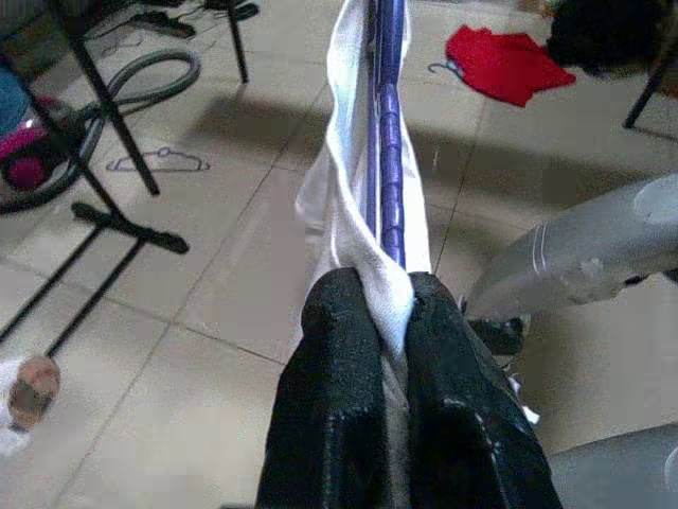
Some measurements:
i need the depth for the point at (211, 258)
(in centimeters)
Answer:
110.8
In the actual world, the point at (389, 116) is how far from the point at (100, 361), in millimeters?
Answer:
1045
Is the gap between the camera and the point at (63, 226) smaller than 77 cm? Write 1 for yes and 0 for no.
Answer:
0
